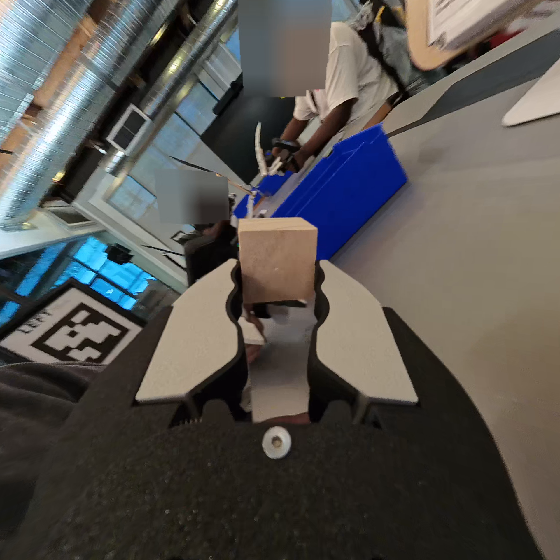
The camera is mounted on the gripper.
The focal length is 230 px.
Q: Can you tell me which is farther away, the surface at <484, 299> or the surface at <179, 14>?
[A] the surface at <179, 14> [B] the surface at <484, 299>
A: [A] the surface at <179, 14>
Q: Which sits in front relative to the camera, the surface at <361, 17> or the surface at <505, 453>?
[A] the surface at <505, 453> [B] the surface at <361, 17>
A: [A] the surface at <505, 453>
Q: Report the depth value at the surface at <423, 366>.
[A] 472 millimeters [B] 132 millimeters [C] 70 millimeters [D] 250 millimeters
A: [C] 70 millimeters
Q: Checking: how far is the surface at <179, 14> from the surface at <423, 366>?
[A] 2856 millimeters [B] 5479 millimeters
A: [B] 5479 millimeters
Q: Looking at this photo, what's the depth of the surface at <314, 524>?
[A] 83 millimeters [B] 39 millimeters [C] 19 millimeters [D] 9 millimeters
A: [B] 39 millimeters
